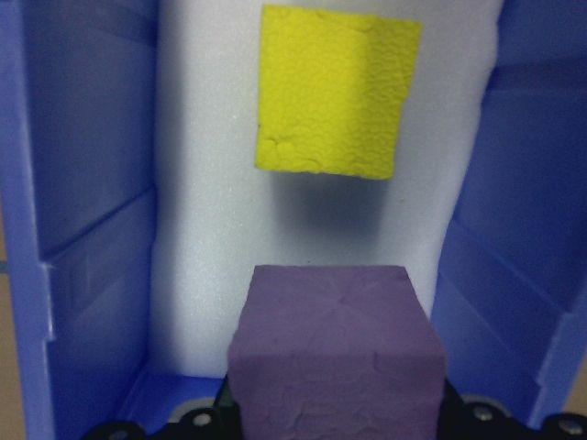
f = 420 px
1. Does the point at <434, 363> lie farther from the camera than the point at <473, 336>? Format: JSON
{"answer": false}
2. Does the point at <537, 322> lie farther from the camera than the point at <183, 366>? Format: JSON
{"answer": false}
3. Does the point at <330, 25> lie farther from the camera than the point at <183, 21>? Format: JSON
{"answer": false}
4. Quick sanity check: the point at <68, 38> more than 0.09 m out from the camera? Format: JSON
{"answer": true}
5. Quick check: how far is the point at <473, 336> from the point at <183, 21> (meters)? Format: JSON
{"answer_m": 0.212}
